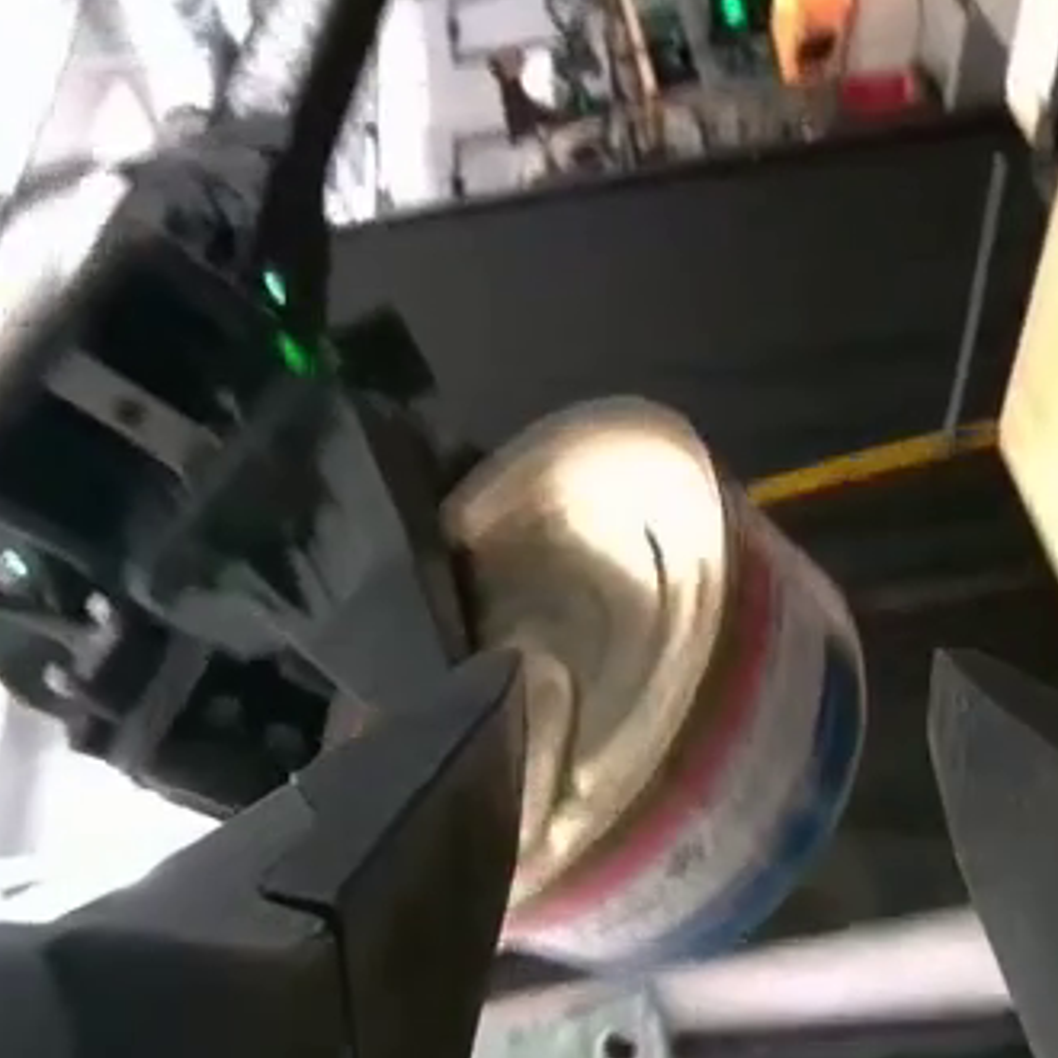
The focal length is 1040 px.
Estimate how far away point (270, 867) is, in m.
0.060
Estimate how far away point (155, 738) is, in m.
0.240
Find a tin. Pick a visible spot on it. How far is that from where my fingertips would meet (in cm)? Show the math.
Where the fingertips would meet: at (749, 688), depth: about 11.0 cm
Tin: at (668, 617), depth: about 15.1 cm
Forward = object depth - fingertip depth = 15.1 - 11.0 = 4.1 cm
Right of the fingertips: about -0.8 cm
Down from the fingertips: about -0.3 cm
Distance = sqrt(forward^2 + right^2 + down^2) = sqrt(4.1^2 + (-0.8)^2 + (-0.3)^2) = 4.2 cm
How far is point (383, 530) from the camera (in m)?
0.193
